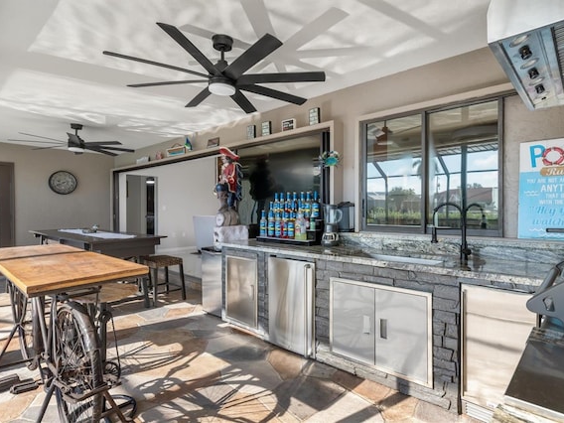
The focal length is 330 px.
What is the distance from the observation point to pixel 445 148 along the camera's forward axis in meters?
2.67

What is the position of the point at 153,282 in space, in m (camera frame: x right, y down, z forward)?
(-1.68, 0.93, 4.42)

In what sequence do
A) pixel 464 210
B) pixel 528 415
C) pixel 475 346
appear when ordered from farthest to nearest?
pixel 464 210 > pixel 475 346 > pixel 528 415

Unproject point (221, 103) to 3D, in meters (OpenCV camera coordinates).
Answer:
(-0.69, -1.24, 3.86)

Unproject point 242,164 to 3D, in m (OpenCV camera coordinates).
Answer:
(-0.51, -0.62, 4.40)

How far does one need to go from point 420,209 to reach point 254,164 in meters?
2.19

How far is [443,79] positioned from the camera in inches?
103

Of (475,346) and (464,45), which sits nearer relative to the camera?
(475,346)

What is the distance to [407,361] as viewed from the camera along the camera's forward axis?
2135mm

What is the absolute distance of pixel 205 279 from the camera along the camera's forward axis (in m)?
3.99

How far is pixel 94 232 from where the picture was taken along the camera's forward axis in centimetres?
531

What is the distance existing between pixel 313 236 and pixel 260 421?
5.28 feet

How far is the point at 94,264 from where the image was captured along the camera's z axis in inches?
81.1

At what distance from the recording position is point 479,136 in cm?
248

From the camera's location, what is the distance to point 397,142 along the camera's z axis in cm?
294

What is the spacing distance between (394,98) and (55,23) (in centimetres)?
260

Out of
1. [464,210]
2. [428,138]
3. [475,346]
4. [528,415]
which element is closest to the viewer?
[528,415]

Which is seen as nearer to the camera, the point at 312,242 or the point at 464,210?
the point at 464,210

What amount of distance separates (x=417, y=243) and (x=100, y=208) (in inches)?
280

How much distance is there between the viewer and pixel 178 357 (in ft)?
9.24

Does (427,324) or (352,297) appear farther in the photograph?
(352,297)

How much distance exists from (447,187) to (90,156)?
7.34 metres

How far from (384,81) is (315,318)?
7.12 ft
